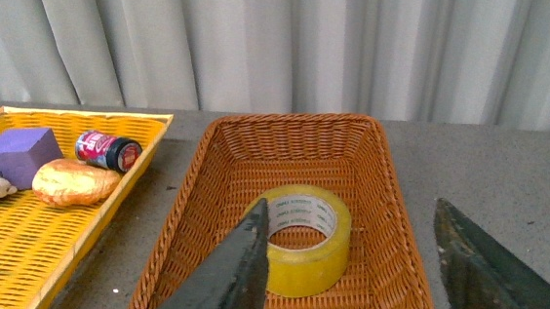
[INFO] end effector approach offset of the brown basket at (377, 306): 147 mm
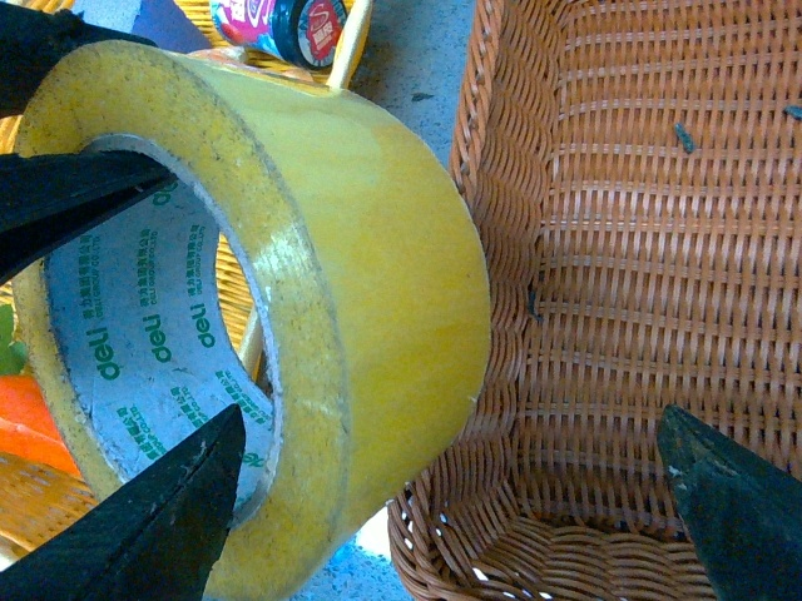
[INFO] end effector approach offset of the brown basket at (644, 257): 129 mm
